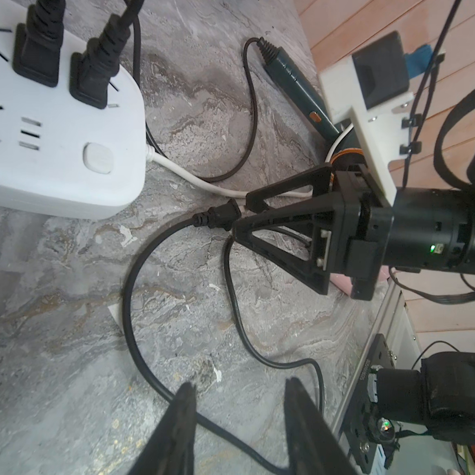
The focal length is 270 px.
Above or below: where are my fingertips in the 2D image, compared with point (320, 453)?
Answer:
The fingertips appear above point (320, 453) in the 2D image.
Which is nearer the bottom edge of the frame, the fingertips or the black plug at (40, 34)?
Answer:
The fingertips are nearer the bottom of the frame than the black plug at (40, 34).
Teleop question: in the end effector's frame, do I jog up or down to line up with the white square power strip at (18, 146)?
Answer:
You'd move up.
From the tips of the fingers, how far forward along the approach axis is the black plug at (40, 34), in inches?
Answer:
It's 3.5 inches.
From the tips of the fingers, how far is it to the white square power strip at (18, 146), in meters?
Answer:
About 0.140 meters.
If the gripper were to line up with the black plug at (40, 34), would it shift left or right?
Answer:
Left, as far as I can tell.
